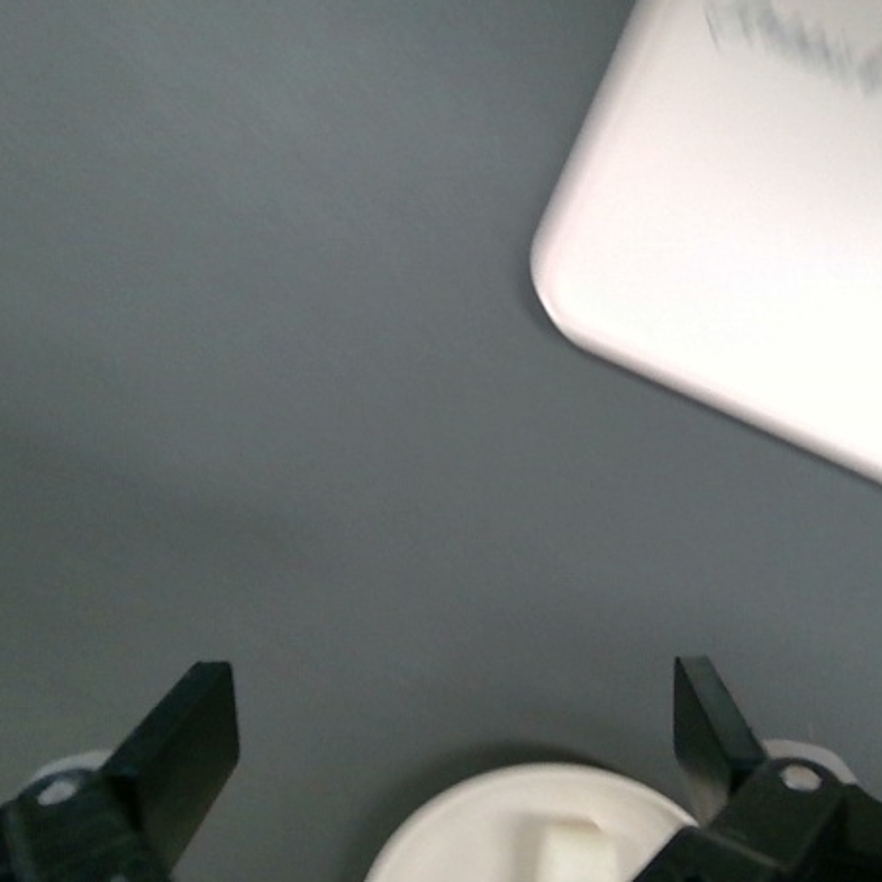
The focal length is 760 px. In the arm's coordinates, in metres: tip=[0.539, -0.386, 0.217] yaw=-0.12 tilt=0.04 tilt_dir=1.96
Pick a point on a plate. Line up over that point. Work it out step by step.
Plate: pixel (461, 848)
Spot straight below the gripper: (495, 525)
Error right in the picture ≈ -0.020 m
Error up in the picture ≈ -0.167 m
Picture right, in the arm's axes = (cos(yaw), sin(yaw)) = (cos(-0.12), sin(-0.12)) = (0.993, -0.120)
Picture up, in the arm's axes = (-sin(yaw), cos(yaw)) = (0.120, 0.993)
Move = error right · picture right + error up · picture up = -0.020 · (0.993, -0.120) + (-0.167) · (0.120, 0.993) = (-0.040, -0.163) m
Target = tip + move = (0.539, -0.386) + (-0.040, -0.163) = (0.499, -0.549) m
Length of the move = √((-0.040)² + (-0.163)²) = 0.168 m
Lined up already (within 0.02 m)? 0.168 ≥ 0.02, so no
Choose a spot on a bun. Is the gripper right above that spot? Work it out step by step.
Bun: pixel (562, 855)
Spot straight below the gripper: (495, 525)
Error right in the picture ≈ 0.031 m
Error up in the picture ≈ -0.174 m
Picture right, in the arm's axes = (cos(yaw), sin(yaw)) = (cos(-0.12), sin(-0.12)) = (0.993, -0.120)
Picture up, in the arm's axes = (-sin(yaw), cos(yaw)) = (0.120, 0.993)
Move = error right · picture right + error up · picture up = 0.031 · (0.993, -0.120) + (-0.174) · (0.120, 0.993) = (0.010, -0.177) m
Target = tip + move = (0.539, -0.386) + (0.010, -0.177) = (0.549, -0.563) m
Length of the move = √(0.010² + (-0.177)²) = 0.177 m
Lined up (within 0.02 m)? 0.177 ≥ 0.02, so no
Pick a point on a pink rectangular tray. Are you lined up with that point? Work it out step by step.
Pink rectangular tray: pixel (813, 241)
Spot straight below the gripper: (495, 525)
Error right in the picture ≈ 0.157 m
Error up in the picture ≈ 0.137 m
Picture right, in the arm's axes = (cos(yaw), sin(yaw)) = (cos(-0.12), sin(-0.12)) = (0.993, -0.120)
Picture up, in the arm's axes = (-sin(yaw), cos(yaw)) = (0.120, 0.993)
Move = error right · picture right + error up · picture up = 0.157 · (0.993, -0.120) + 0.137 · (0.120, 0.993) = (0.172, 0.117) m
Target = tip + move = (0.539, -0.386) + (0.172, 0.117) = (0.711, -0.269) m
Length of the move = √(0.172² + 0.117²) = 0.208 m
Lined up (within 0.02 m)? 0.208 ≥ 0.02, so no
